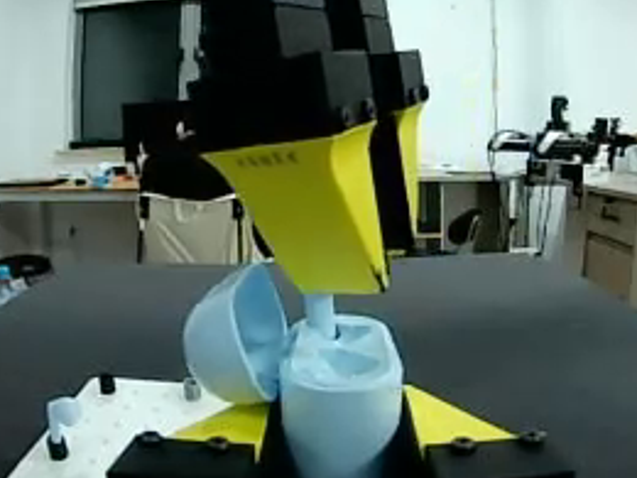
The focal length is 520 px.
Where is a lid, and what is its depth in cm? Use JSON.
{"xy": [233, 329], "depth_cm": 9.8}
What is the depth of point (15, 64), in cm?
255.8
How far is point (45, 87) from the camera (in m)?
2.799
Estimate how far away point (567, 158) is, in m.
1.952
